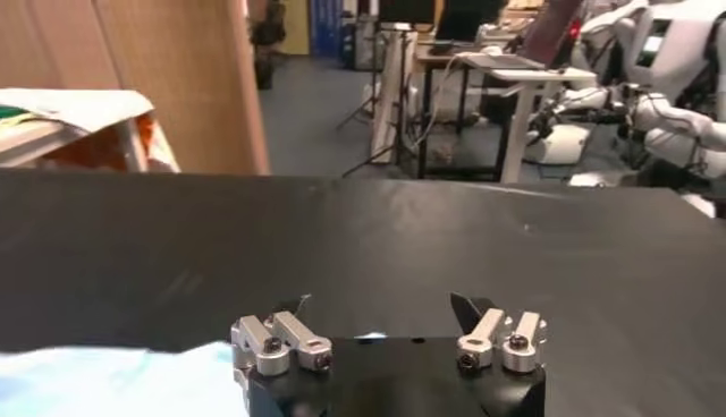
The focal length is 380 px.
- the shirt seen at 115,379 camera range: 26.7cm
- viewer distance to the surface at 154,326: 31.3cm
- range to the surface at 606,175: 185.9cm
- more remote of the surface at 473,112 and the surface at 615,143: the surface at 473,112
